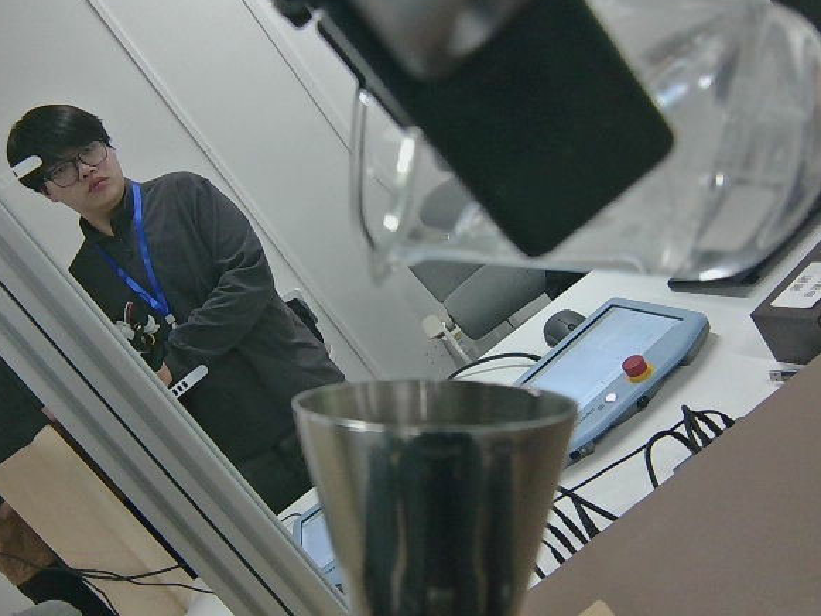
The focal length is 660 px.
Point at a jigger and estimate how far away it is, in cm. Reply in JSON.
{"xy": [434, 474], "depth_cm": 20.1}
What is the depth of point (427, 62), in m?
0.114
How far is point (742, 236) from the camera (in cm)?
17.0
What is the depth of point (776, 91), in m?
0.152
